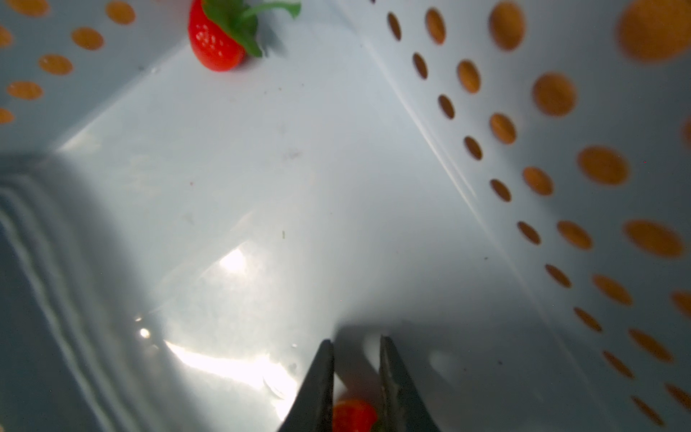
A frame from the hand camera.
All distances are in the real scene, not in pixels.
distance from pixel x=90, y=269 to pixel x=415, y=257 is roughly 0.139 metres
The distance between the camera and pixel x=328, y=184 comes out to 0.105 metres.
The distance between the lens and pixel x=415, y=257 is 0.102 metres.
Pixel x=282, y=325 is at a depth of 0.103 metres.
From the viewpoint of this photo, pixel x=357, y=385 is 0.101 metres away.
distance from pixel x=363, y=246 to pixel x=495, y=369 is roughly 0.070 metres
